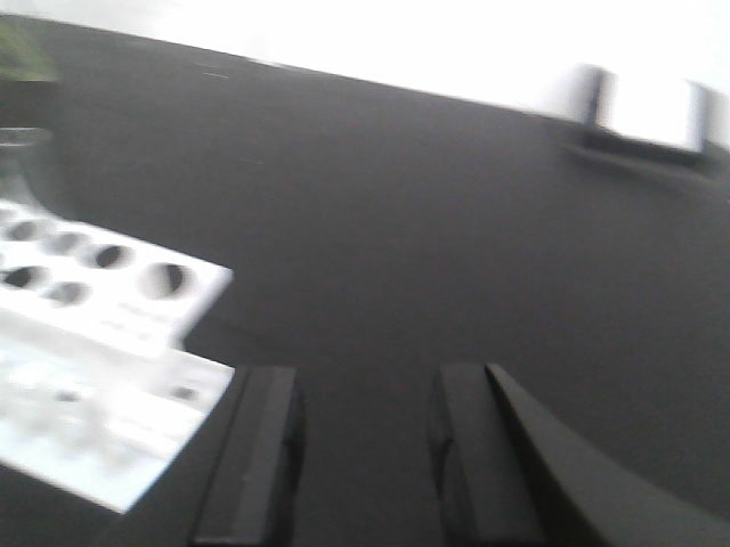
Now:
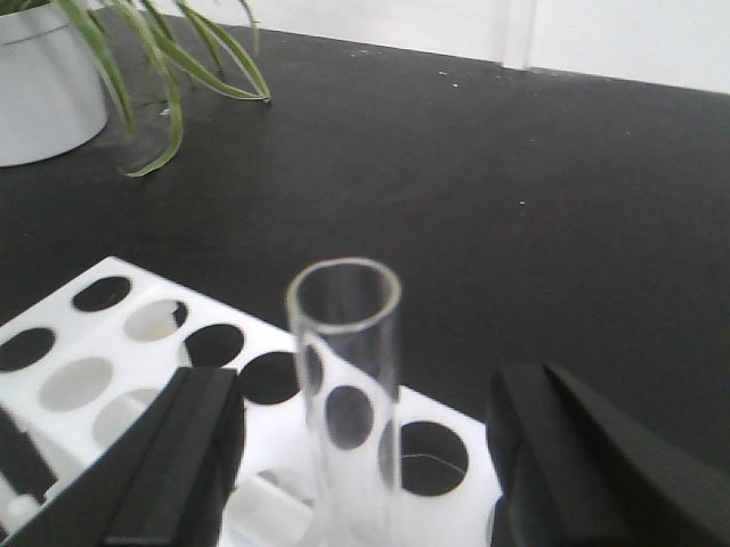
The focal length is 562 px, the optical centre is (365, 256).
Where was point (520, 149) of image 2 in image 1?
[256, 124]
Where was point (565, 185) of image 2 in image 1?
[282, 148]
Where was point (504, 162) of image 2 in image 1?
[242, 133]
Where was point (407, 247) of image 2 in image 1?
[156, 190]
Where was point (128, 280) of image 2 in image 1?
out of view
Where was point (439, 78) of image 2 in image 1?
[204, 68]
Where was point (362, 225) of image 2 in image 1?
[122, 176]
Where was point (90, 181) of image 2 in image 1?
out of view
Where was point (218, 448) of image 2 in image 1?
on the gripper
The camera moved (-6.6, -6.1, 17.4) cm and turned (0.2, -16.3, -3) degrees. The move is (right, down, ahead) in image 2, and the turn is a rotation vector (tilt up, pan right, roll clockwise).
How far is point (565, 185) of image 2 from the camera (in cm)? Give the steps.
Same point in image 1: (282, 148)
Lens distortion: small
Corrected for the turn = (282, 148) rotated by (-0.2, 16.3, 3) degrees = (449, 150)
Parallax in x = 449 - 565 = -116 px
Pixels from centre = 449 - 365 = 84 px
Depth = (focal length · move right - pixels from centre · move ahead) / parallax = (562 · (-6.6) - 84 · 17.4) / (-116) = (-3709.2 - 1461.6) / (-116) = -5170.8 / (-116) = 44.6 cm
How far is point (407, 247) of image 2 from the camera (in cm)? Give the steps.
Same point in image 1: (156, 190)
Lens distortion: small
Corrected for the turn = (156, 190) rotated by (-0.2, 16.3, 3) degrees = (328, 190)
Parallax in x = 328 - 407 = -79 px
Pixels from centre = 328 - 365 = -37 px
Depth = (focal length · move right - pixels from centre · move ahead) / parallax = (562 · (-6.6) - (-37) · 17.4) / (-79) = (-3709.2 - (-643.8)) / (-79) = -3065.4 / (-79) = 38.8 cm
